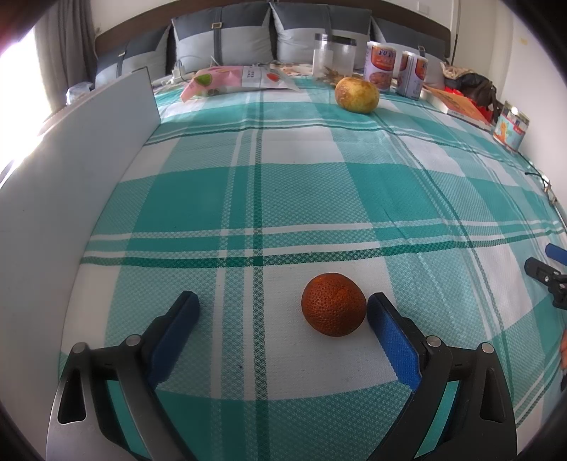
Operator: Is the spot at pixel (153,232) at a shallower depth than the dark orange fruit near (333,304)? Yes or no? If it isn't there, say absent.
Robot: no
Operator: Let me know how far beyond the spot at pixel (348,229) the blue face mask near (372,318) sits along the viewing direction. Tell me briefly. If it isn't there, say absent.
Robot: absent
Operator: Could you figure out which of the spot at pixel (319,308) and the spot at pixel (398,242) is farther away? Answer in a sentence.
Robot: Between the spot at pixel (319,308) and the spot at pixel (398,242), the object deeper in the scene is the spot at pixel (398,242).
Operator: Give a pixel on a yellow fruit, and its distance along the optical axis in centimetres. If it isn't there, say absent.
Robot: (357,95), 24.4 cm
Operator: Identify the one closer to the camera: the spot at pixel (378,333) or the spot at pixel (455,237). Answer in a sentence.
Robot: Of the spot at pixel (378,333) and the spot at pixel (455,237), the camera is closer to the spot at pixel (378,333).
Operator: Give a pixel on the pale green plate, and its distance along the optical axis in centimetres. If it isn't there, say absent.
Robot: absent
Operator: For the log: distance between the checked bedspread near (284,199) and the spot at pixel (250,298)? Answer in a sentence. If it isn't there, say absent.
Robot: The distance separating the checked bedspread near (284,199) and the spot at pixel (250,298) is roughly 7.7 cm.
